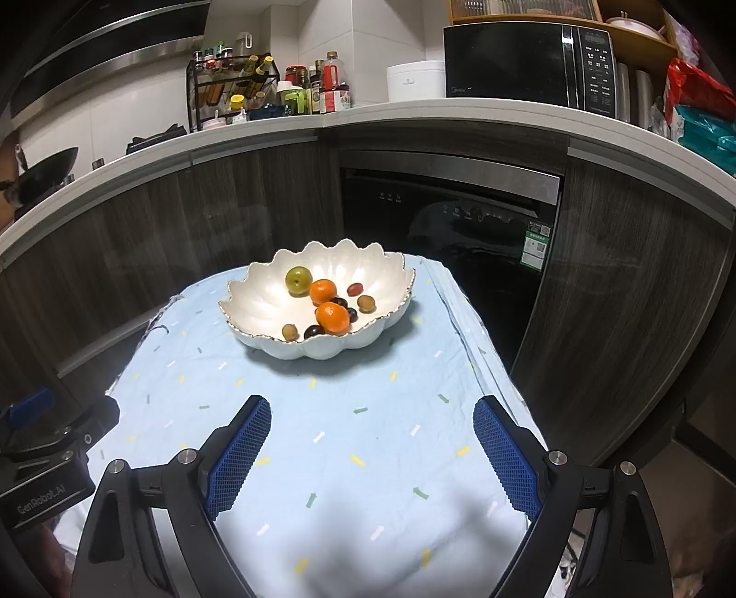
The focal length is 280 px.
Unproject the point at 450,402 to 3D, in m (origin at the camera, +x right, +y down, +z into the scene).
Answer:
(0.085, 0.093, 0.289)

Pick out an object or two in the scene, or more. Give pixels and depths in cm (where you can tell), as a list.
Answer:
- green apple (298,279): 46.0 cm
- white scalloped bowl (258,308): 43.5 cm
- black built-in oven (451,221): 55.0 cm
- light blue cloth (359,414): 28.8 cm
- microwave (529,65)

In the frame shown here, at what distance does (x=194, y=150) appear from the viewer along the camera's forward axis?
1.582 feet

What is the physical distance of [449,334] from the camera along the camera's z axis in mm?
381

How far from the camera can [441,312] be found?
0.424 meters

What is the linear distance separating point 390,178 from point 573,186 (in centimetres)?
42.0

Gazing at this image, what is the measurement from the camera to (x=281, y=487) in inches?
8.56

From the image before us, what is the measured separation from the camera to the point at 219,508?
0.060m

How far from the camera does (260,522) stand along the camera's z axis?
7.32 inches

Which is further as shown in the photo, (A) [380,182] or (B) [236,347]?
(A) [380,182]

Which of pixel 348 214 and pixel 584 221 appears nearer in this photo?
pixel 584 221

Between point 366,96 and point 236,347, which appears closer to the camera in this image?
point 236,347

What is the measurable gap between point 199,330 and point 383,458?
0.365 meters

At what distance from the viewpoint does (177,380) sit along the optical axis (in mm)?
324

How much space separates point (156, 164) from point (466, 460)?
2.535 feet

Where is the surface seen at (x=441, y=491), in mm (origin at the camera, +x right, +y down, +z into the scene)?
(60, 151, 206)

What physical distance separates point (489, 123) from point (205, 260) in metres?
0.706

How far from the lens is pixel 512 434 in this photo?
8.0 centimetres
